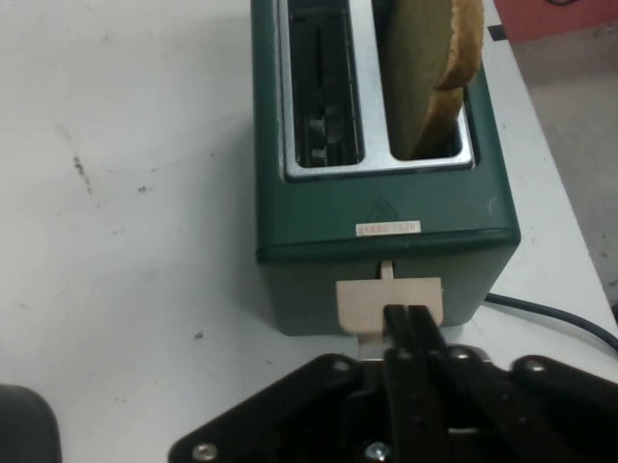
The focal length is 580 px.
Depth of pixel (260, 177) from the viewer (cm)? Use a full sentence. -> Pixel (260, 177) is at a depth of 29.5 centimeters.
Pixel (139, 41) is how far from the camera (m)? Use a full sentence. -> From the lens, pixel (139, 41) is about 0.546 meters away.
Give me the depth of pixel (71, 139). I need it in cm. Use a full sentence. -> Pixel (71, 139) lies at roughly 50.5 centimeters from the camera.
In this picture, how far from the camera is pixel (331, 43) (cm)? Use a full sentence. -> Pixel (331, 43) appears at a camera distance of 39.3 centimeters.
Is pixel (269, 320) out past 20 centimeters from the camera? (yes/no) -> Yes.
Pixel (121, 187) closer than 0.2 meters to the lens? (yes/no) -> No.
